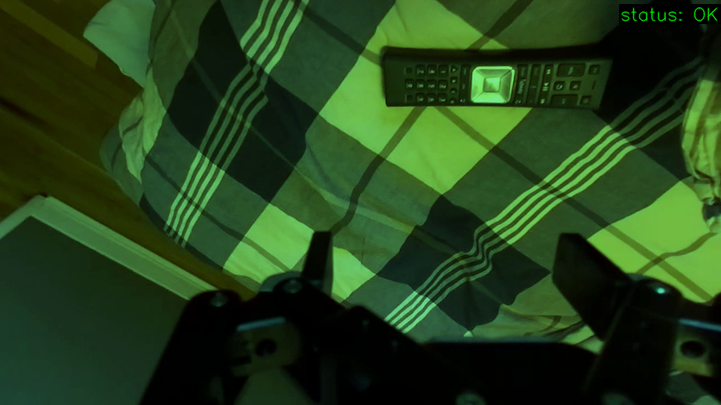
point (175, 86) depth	0.437 m
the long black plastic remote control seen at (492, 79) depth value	0.349 m
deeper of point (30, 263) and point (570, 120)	point (30, 263)
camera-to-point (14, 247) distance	1.322 m
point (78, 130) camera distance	1.350 m
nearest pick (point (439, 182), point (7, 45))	point (439, 182)
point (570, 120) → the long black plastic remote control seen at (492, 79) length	0.085 m
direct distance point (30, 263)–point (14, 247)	0.079 m
